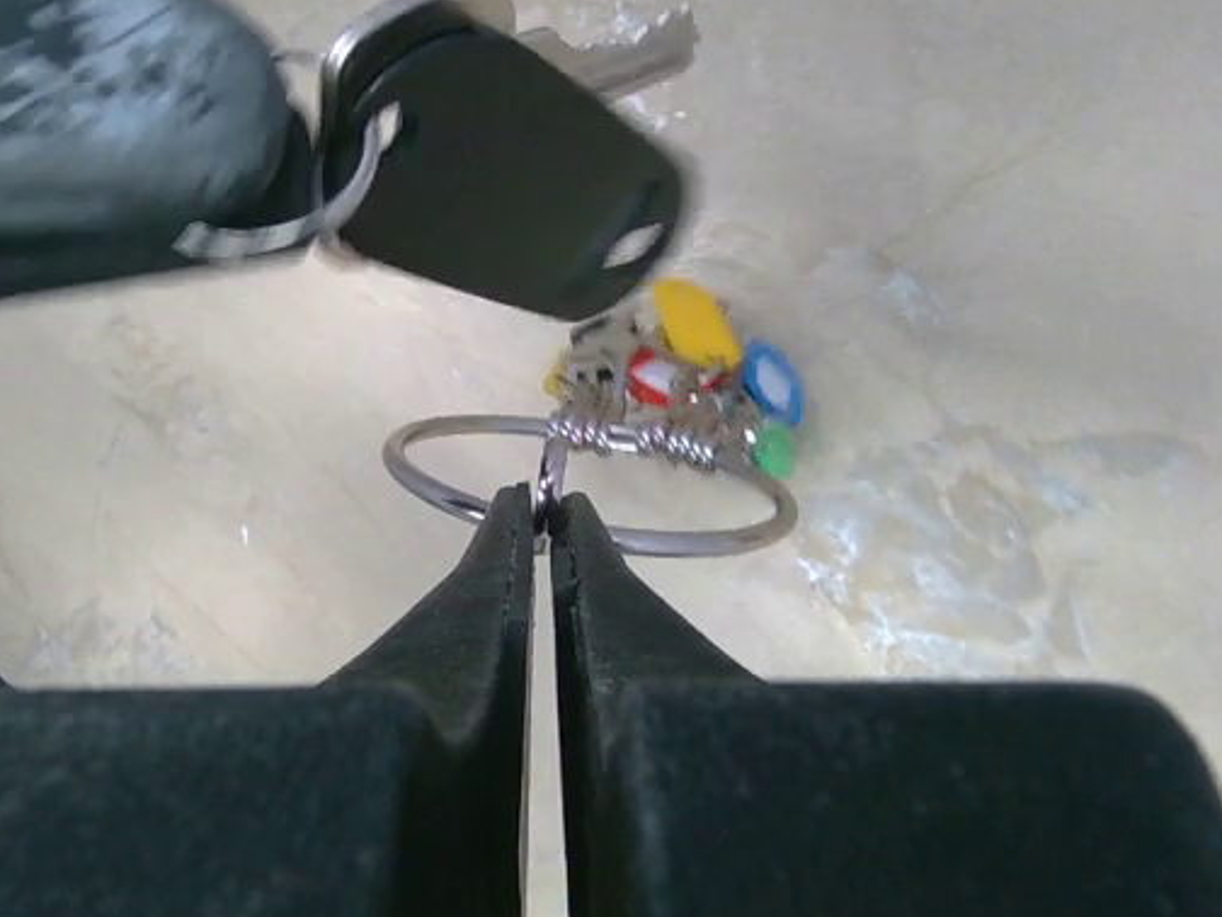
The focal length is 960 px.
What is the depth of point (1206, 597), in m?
0.27
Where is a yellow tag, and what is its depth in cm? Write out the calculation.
Position in the image: (697, 328)
Edge pixels: (669, 279), (717, 366)
Span in the image = sqrt((717 - 669)**2 + (366 - 279)**2) = 99 px
Actual span ~ 3.2 cm
Depth = focal length * actual span / span in the image = 960 * 3.2 / 99 = 31.0 cm
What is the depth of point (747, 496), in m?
0.32
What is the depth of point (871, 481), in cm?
30.8
